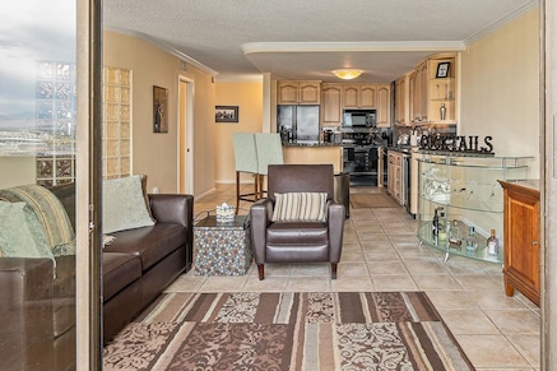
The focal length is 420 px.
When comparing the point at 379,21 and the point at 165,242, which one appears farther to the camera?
the point at 379,21

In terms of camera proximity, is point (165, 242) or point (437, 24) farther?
point (437, 24)

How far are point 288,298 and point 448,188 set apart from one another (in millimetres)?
1820

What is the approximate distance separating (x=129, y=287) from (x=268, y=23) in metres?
3.22

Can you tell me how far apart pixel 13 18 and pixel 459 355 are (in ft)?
8.50

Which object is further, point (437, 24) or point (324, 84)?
point (324, 84)

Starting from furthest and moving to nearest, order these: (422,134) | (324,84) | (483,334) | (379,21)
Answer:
1. (324,84)
2. (422,134)
3. (379,21)
4. (483,334)

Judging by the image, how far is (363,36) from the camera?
5183mm

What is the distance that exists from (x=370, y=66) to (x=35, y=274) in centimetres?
635

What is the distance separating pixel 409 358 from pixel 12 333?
1.85 metres

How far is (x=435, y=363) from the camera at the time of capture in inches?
88.8

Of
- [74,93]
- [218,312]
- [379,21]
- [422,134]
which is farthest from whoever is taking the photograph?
[422,134]

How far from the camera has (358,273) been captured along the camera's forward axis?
3846 millimetres

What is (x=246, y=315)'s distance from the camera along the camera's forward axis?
300 cm

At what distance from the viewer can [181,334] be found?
2.74 metres

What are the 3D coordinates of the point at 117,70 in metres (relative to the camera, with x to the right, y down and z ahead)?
(-1.92, -1.40, 5.28)

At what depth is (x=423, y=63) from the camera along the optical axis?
20.8 feet

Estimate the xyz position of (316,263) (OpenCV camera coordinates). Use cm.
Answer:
(37, 72, 399)

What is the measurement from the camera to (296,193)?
421 cm

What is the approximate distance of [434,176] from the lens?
4115 mm

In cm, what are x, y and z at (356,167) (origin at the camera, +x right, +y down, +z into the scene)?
(173, -40, 921)

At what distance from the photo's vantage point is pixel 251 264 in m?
4.19

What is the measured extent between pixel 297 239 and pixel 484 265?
1.83 m
